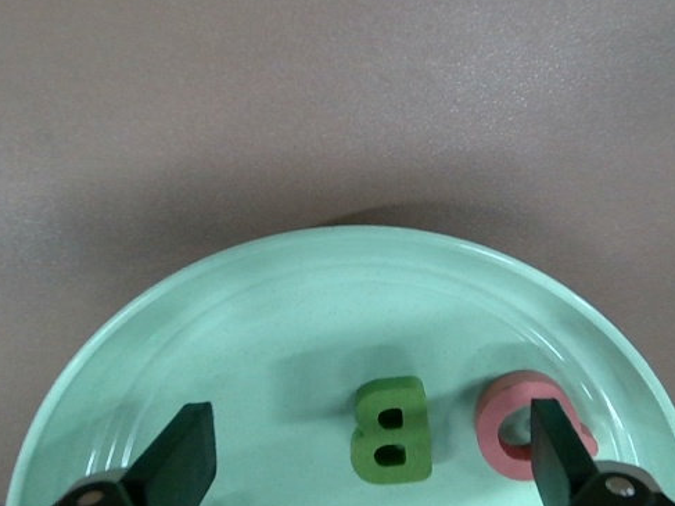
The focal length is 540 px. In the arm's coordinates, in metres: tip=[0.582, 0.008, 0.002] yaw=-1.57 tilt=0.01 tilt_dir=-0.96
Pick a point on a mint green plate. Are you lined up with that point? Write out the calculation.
Mint green plate: at (270, 330)
Spot straight below the gripper: (372, 409)
Error right in the picture ~ -0.031 m
Error up in the picture ~ 0.024 m
Picture right, in the arm's axes = (cos(yaw), sin(yaw)) = (cos(-1.57), sin(-1.57)) = (0.001, -1.000)
Picture up, in the arm's axes = (-sin(yaw), cos(yaw)) = (1.000, 0.001)
Move = error right * picture right + error up * picture up = -0.031 * (0.001, -1.000) + 0.024 * (1.000, 0.001) = (0.024, 0.031) m
New position = tip + move = (0.582, 0.008) + (0.024, 0.031) = (0.606, 0.039) m
Length of the move = sqrt(0.024**2 + 0.031**2) = 0.039 m
Lined up (within 0.02 m)? 0.039 >= 0.02, so no
